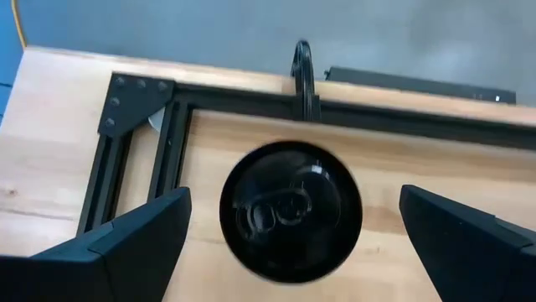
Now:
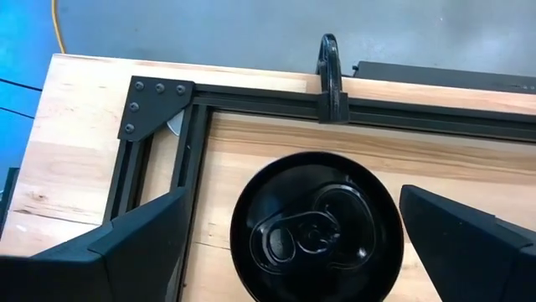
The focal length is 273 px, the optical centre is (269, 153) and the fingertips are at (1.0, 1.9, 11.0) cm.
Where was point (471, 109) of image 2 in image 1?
[431, 113]
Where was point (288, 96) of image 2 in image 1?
[265, 96]
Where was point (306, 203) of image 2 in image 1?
[285, 183]
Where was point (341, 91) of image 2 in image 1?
[313, 94]
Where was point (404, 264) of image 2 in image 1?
[368, 248]
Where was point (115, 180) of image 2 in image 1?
[95, 175]
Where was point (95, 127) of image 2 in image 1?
[73, 122]
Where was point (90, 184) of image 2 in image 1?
[66, 178]
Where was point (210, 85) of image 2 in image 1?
[191, 84]
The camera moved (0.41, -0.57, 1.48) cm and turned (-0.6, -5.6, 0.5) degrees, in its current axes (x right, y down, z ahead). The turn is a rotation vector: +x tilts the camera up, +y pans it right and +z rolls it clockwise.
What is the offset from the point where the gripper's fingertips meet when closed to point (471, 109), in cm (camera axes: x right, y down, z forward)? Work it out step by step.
In image 1: (431, 113)
Lens distortion: small
Without the rotation = (431, 113) rotated by (0.6, 5.6, -0.5) degrees = (469, 106)
Parallax in y = 106 - 109 = -3 px, too small to triangulate
Estimated depth: about 22.3 cm
Right of the camera: about 16.8 cm
Down from the camera: about -3.6 cm
From the fingertips = (right, down, depth) - fingertips = (16.8, -3.6, 22.3) - (1.0, 1.9, 11.0) = (15.8, -5.5, 11.3) cm
If I closed now, would that point be between the fingertips? no
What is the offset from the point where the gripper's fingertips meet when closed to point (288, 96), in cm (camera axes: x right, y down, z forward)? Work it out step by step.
In image 1: (265, 96)
Lens distortion: small
Without the rotation = (265, 96) rotated by (0.6, 5.6, -0.5) degrees = (291, 93)
Parallax in x = 291 - 288 = 3 px, too small to triangulate
Estimated depth: about 23.1 cm
Right of the camera = (x - centre x) * depth / focal length = (288 - 269) * 23.1 / 273 = 1.6 cm
Down from the camera = (y - centre y) * depth / focal length = (96 - 153) * 23.1 / 273 = -4.8 cm
From the fingertips = (right, down, depth) - fingertips = (1.6, -4.8, 23.1) - (1.0, 1.9, 11.0) = (0.6, -6.7, 12.1) cm
If I closed now, would that point be between the fingertips? no
